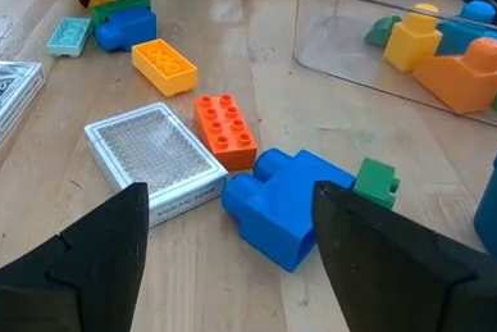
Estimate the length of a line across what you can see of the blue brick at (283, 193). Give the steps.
True span ≈ 6.9 cm
Edge pixels: (251, 245), (309, 153)
Span in the image = √((309 − 251)² + (245 − 153)²) = 109 px
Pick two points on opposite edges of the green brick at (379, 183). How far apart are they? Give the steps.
True span ≈ 2.6 cm
Edge pixels: (357, 174), (396, 190)
Span in the image = √((396 − 357)² + (190 − 174)²) = 42 px
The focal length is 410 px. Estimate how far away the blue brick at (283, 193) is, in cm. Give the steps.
Distance = focal length × true span ÷ span in the image = 410 × 6.9 ÷ 109 = 26.0 cm
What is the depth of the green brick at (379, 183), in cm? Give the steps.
Distance = focal length × true span ÷ span in the image = 410 × 2.6 ÷ 42 = 25.4 cm
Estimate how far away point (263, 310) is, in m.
0.216
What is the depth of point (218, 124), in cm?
30.3
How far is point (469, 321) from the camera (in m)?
0.053
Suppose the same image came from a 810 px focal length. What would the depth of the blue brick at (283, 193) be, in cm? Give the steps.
Distance = focal length × true span ÷ span in the image = 810 × 6.9 ÷ 109 = 51.3 cm
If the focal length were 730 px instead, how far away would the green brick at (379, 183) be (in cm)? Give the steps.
Distance = focal length × true span ÷ span in the image = 730 × 2.6 ÷ 42 = 45.2 cm
